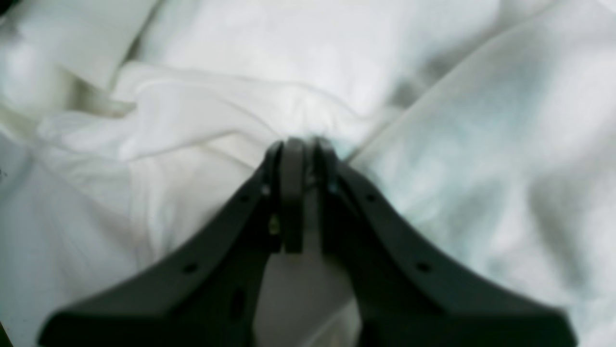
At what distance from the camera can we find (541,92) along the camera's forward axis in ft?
0.29

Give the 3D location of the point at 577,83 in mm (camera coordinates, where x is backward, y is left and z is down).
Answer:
(-88, -91, -31)

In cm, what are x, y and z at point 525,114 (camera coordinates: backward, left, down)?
(-9.2, -7.6, -2.1)

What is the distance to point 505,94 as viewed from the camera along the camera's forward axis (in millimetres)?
92

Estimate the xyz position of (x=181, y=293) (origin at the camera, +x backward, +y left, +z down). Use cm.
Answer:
(-4.9, 2.4, 2.2)

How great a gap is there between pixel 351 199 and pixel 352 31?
0.08 m

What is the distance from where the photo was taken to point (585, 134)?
0.09m

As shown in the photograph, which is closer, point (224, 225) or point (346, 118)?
point (224, 225)

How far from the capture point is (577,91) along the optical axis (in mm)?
88

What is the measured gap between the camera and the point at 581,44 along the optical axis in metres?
0.09

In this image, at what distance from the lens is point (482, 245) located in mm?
95

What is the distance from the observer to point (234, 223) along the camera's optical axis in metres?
0.07

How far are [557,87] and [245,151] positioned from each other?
118 mm

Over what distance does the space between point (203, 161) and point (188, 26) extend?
0.208 ft

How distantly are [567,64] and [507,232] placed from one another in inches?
2.37

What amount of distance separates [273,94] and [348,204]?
0.06 meters

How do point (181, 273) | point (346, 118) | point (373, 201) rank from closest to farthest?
point (181, 273), point (373, 201), point (346, 118)

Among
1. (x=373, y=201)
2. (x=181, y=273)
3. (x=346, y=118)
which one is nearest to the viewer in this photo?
(x=181, y=273)

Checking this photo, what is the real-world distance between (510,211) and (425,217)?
2.9cm

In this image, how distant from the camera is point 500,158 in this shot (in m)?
0.10

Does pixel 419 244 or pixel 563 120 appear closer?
pixel 419 244

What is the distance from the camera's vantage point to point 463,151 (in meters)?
0.10
